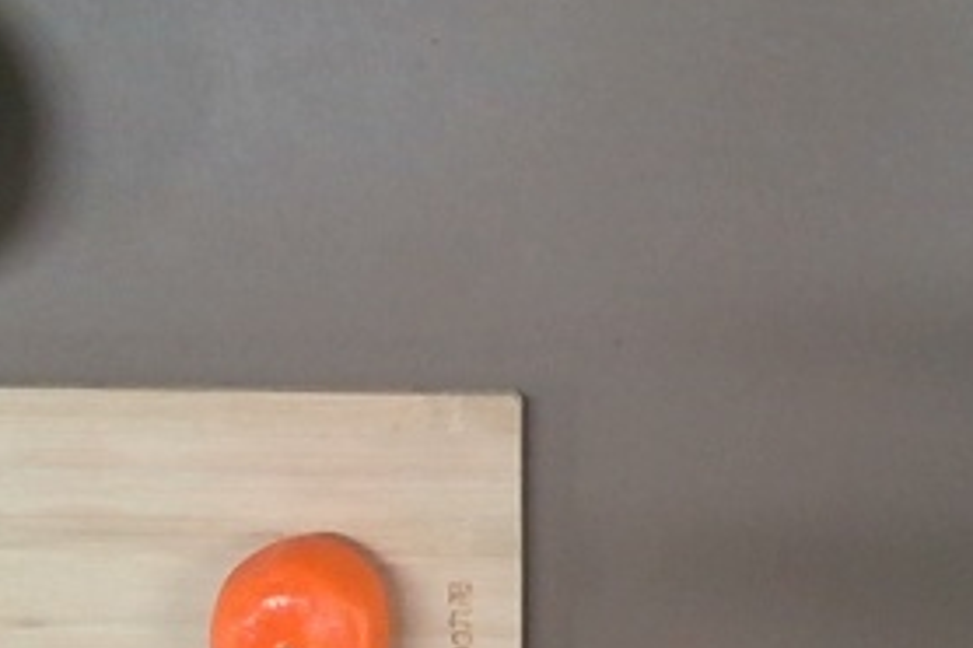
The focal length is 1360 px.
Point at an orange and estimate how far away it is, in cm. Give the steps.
Pixel: (302, 607)
Edge pixels: (211, 625), (390, 625)
Apparent size = 390 - 211 = 179 px
Real size ≈ 7.3 cm
Depth = focal length · real size / apparent size = 1360 · 7.3 / 179 = 55.5 cm
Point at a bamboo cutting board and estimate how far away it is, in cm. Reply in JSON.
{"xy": [103, 509], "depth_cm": 60.2}
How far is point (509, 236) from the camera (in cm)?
58.1
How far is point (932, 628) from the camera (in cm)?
61.6
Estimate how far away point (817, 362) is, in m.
0.590
